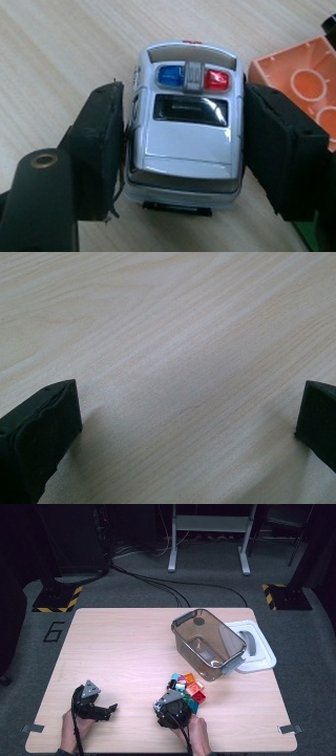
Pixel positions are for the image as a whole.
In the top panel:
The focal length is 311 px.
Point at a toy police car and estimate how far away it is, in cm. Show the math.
Position in the image: (184, 123)
Endpoints: (127, 127), (242, 127)
Size in pixels = 242 − 127 = 115 px
True size ≈ 3.0 cm
Depth = focal length × true size / size in pixels = 311 × 3.0 / 115 = 8.1 cm
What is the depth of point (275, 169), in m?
0.073
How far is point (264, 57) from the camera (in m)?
0.113
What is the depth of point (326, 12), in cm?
15.4
